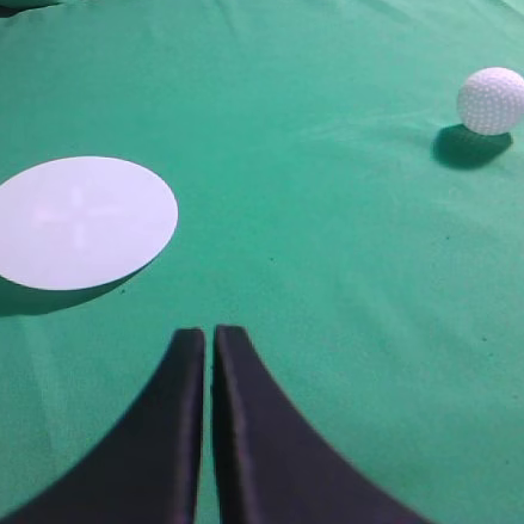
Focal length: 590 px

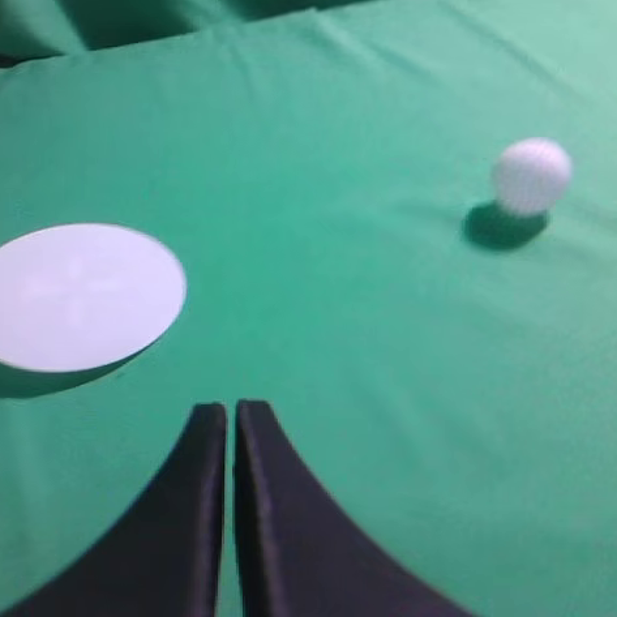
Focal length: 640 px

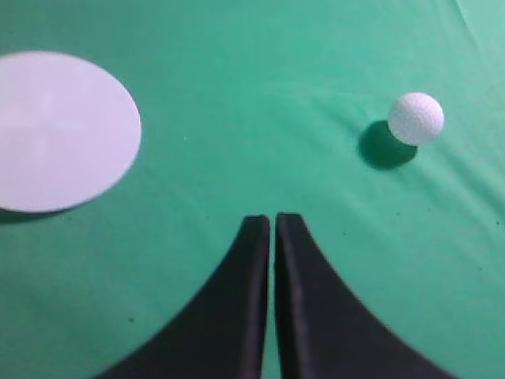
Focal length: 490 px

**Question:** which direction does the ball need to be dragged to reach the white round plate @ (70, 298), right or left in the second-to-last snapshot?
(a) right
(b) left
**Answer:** b

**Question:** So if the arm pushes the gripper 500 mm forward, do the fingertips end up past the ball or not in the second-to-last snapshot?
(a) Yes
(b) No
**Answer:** a

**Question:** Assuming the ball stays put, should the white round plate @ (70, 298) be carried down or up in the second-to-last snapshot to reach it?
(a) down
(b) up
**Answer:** b

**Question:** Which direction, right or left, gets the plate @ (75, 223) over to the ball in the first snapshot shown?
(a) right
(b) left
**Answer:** a

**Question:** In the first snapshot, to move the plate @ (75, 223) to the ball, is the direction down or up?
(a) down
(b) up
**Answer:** b

